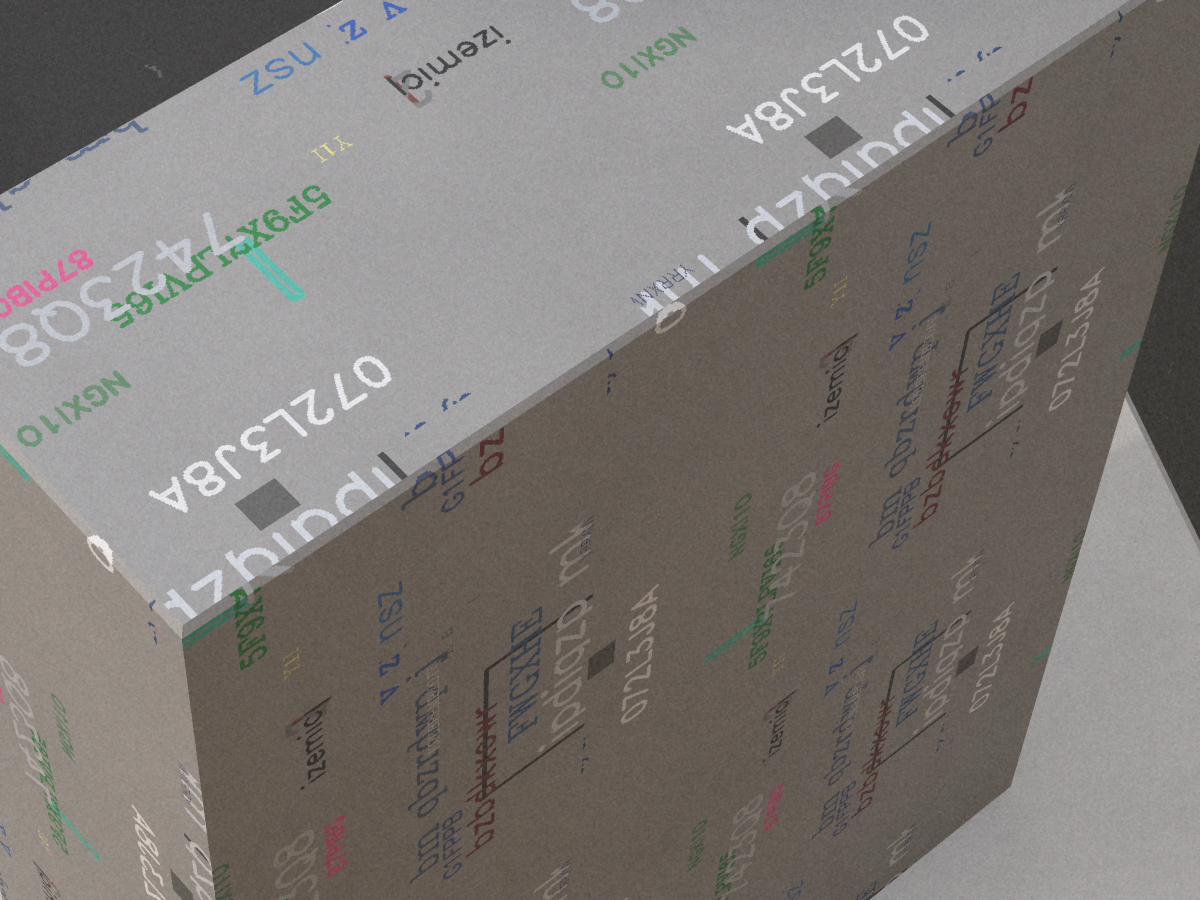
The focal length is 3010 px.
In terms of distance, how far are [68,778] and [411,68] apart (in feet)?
0.306

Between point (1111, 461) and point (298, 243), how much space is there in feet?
0.897

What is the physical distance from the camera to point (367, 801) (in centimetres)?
34.1

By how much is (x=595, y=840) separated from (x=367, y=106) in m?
0.115

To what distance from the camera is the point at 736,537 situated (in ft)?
1.196

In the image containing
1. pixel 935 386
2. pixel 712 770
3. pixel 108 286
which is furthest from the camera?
pixel 712 770

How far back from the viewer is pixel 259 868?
13.10 inches

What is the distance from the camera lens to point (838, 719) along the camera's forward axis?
432 millimetres

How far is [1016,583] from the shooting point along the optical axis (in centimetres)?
44.8

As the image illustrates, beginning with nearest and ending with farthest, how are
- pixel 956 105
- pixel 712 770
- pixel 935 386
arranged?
pixel 956 105 < pixel 935 386 < pixel 712 770

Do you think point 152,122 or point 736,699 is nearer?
point 152,122

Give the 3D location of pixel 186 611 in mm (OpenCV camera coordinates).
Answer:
(-40, 16, 289)

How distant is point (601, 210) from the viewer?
32.2 cm

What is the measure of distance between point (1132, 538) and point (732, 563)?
197mm

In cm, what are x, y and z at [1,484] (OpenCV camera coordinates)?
(-6.2, 0.4, 30.9)

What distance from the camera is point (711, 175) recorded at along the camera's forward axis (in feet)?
1.069

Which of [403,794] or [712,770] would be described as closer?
[403,794]

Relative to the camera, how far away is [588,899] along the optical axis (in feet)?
1.344

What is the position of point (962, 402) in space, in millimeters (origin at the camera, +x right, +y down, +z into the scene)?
(47, -6, 387)

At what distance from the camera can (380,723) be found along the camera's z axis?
330 millimetres

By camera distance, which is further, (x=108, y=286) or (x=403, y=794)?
(x=403, y=794)

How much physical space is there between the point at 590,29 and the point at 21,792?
0.398 feet

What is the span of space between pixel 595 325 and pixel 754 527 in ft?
0.201
